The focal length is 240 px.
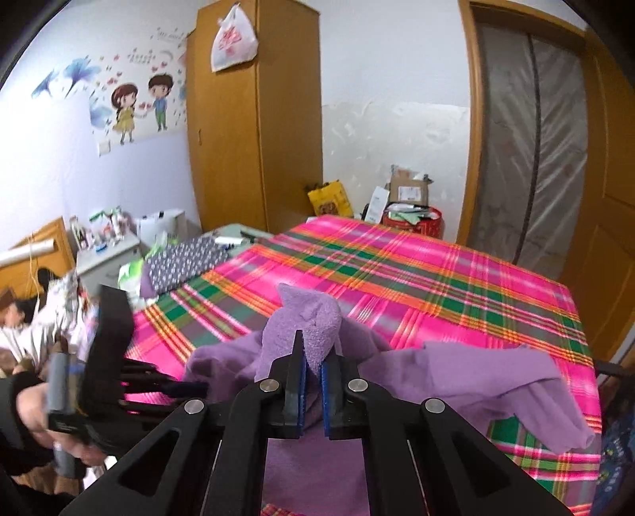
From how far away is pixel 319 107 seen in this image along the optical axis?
4.496 feet

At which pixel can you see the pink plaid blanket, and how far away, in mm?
[437, 286], 414 mm

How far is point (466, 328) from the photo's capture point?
31.4 centimetres

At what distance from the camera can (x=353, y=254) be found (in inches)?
20.72

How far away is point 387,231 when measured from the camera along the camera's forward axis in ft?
2.113

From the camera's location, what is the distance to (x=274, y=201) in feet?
4.413

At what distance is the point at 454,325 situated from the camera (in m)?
0.324

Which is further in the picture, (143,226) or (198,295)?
(143,226)

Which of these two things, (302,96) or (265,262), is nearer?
(265,262)

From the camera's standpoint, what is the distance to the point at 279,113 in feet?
3.710

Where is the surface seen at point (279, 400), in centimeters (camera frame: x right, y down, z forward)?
(-1.3, 4.4, 7.4)

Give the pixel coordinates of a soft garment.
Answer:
[304,326]

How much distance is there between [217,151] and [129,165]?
27.99 inches

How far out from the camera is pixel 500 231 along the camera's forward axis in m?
1.281

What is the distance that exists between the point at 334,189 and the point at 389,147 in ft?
1.483

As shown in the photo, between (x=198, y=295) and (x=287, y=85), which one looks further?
(x=287, y=85)

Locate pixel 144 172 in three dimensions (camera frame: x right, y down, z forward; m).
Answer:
(-1.210, -0.707, 1.302)

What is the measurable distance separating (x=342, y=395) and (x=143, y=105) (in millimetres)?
1983

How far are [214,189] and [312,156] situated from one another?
2.206ft
